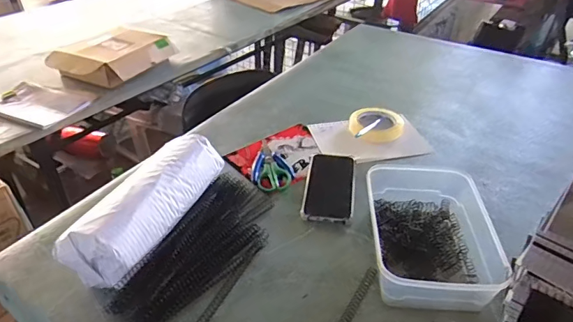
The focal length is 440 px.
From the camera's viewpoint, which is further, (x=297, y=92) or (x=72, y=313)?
(x=297, y=92)

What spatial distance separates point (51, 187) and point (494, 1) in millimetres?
2019

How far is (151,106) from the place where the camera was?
4.970ft

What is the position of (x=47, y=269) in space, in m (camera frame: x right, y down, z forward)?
(-0.332, 0.151, 0.601)

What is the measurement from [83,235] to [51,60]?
0.978m

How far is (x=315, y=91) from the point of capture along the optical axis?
1.044 m

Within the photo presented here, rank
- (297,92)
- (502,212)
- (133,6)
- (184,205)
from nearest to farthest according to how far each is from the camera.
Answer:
(184,205)
(502,212)
(297,92)
(133,6)

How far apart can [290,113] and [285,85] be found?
12.7 centimetres

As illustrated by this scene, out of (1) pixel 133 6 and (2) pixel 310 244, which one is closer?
(2) pixel 310 244

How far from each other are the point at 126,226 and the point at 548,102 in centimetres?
100.5

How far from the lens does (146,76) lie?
1.422m

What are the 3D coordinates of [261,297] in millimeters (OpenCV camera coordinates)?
(-33, 177, 558)

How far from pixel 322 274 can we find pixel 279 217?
0.122m

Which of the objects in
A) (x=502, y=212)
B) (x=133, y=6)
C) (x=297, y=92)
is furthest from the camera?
(x=133, y=6)

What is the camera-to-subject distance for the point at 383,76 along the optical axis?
1.094 m

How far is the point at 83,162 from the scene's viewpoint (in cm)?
173.7

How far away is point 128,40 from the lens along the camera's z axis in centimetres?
142.3

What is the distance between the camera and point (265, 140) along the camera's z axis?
857mm

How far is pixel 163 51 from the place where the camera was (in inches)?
55.36

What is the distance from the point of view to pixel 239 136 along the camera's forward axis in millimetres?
891

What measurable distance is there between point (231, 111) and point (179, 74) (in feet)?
2.072

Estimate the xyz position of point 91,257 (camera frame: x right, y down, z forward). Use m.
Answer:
(-0.233, 0.115, 0.515)

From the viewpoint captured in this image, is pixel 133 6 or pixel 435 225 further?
pixel 133 6
